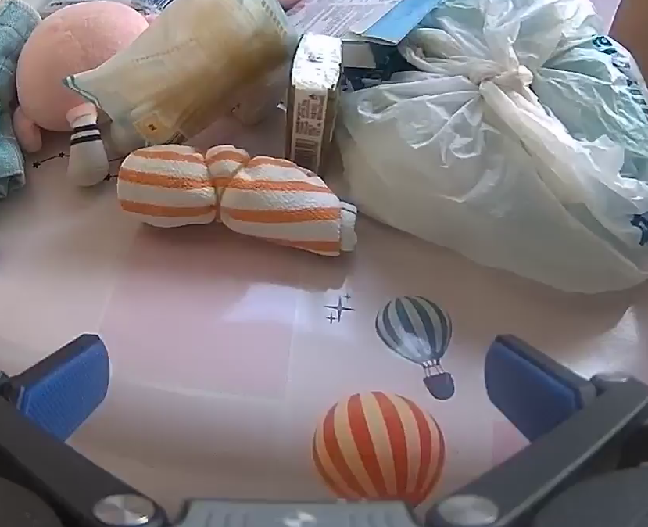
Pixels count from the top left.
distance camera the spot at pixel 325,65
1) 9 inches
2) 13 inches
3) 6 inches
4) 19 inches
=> 2)
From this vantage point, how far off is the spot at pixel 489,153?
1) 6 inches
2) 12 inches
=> 2)
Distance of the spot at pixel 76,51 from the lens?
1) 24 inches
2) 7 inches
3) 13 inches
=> 3)
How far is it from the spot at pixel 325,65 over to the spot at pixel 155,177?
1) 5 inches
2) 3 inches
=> 1)
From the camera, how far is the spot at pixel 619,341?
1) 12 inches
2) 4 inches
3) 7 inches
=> 1)
